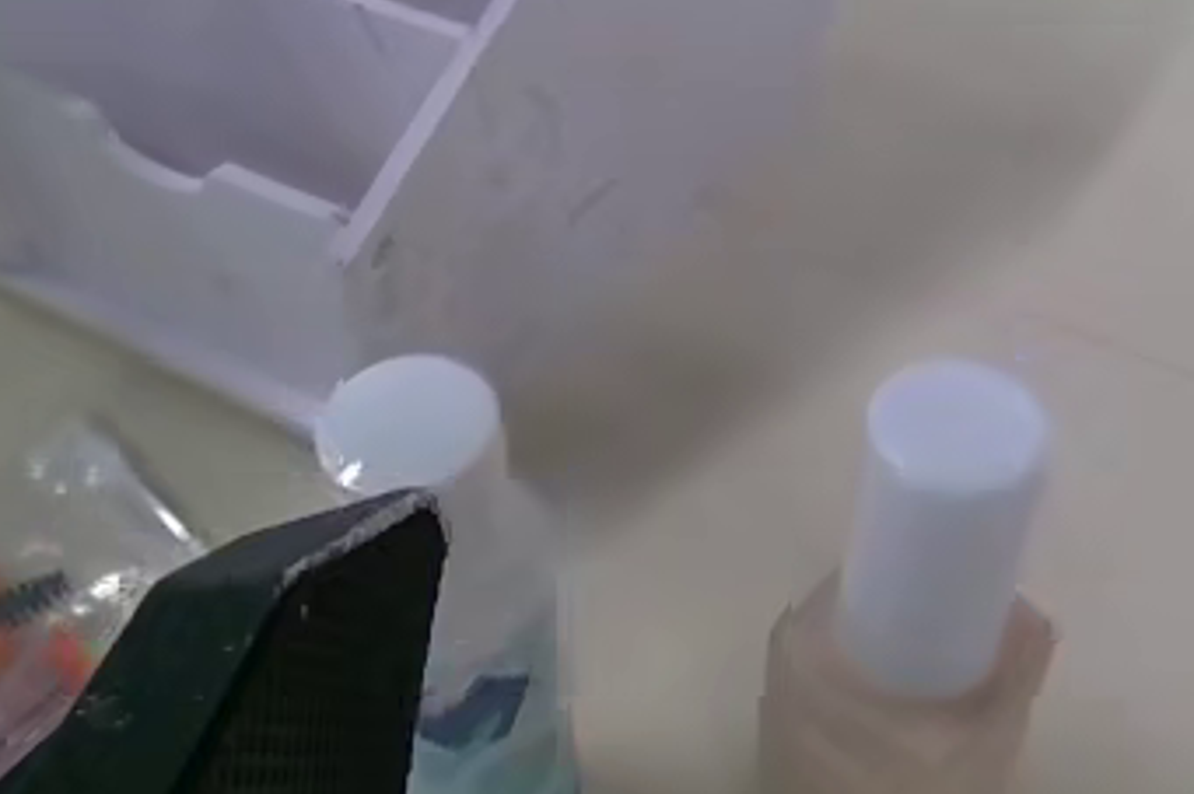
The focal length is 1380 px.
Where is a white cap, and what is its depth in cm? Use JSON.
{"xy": [957, 431], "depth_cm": 16.7}
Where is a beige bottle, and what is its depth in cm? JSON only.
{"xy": [912, 662], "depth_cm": 18.7}
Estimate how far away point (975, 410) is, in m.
0.17
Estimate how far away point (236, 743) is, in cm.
6.5
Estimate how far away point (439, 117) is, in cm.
25.1
